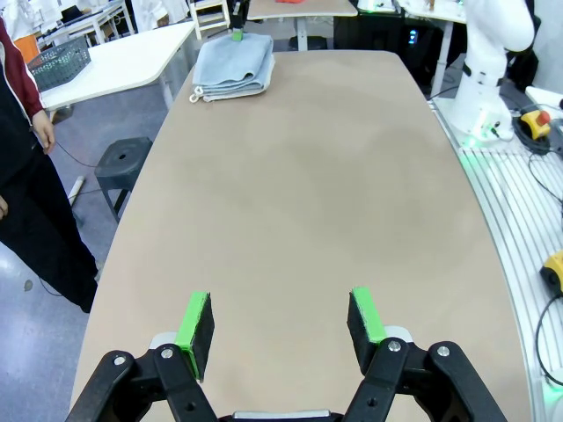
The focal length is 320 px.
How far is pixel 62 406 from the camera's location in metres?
1.02

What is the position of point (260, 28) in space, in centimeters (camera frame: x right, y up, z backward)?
(-23.7, 224.3, -335.5)

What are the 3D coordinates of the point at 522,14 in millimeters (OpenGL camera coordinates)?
(505, 422, -424)

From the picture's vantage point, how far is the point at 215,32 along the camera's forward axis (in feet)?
11.16

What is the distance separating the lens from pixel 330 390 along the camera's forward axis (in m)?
0.32

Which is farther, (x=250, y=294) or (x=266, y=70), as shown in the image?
(x=266, y=70)

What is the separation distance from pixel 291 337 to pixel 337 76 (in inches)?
24.42

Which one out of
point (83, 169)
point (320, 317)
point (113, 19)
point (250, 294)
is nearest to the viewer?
point (320, 317)

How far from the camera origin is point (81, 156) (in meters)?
2.14

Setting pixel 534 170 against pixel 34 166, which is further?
pixel 34 166

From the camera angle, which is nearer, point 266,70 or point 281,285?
point 281,285

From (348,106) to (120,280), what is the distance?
54.7 centimetres

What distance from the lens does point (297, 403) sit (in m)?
0.31

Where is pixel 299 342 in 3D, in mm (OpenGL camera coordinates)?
(22, -148, -354)

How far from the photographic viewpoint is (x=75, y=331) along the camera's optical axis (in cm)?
126.4

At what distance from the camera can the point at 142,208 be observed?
1.663 feet

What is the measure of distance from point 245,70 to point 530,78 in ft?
10.17

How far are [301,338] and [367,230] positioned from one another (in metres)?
0.18

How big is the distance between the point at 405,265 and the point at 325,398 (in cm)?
20.3

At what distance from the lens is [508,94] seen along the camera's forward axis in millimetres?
2347

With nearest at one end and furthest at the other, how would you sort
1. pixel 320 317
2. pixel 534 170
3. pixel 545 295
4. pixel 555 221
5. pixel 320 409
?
1. pixel 320 409
2. pixel 320 317
3. pixel 545 295
4. pixel 555 221
5. pixel 534 170

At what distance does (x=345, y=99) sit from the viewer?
25.93 inches

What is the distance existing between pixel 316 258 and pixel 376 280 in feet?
0.28
